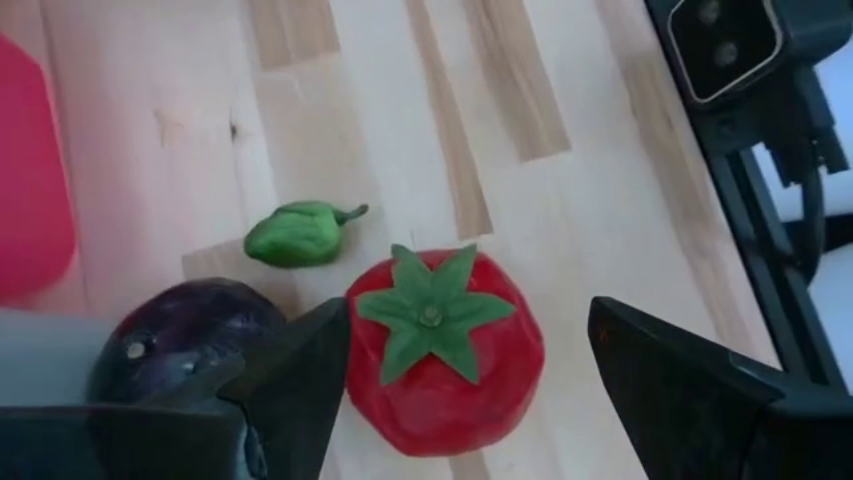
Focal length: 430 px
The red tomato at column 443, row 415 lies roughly 3.0 cm from the fingertips.
